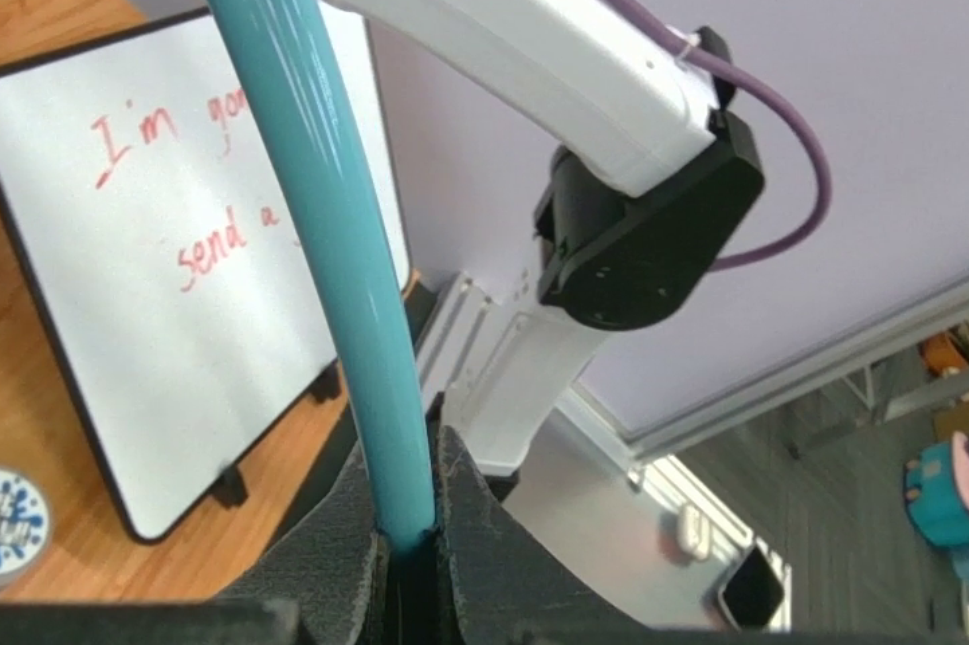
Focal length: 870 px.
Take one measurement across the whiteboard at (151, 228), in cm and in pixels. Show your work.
Real size ≈ 29.0 cm
Edges: (80, 45), (239, 456)
Size in pixels = √((239 − 80)² + (456 − 45)²) = 441 px
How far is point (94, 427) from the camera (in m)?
0.50
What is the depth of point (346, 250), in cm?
8.2
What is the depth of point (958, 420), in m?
4.03
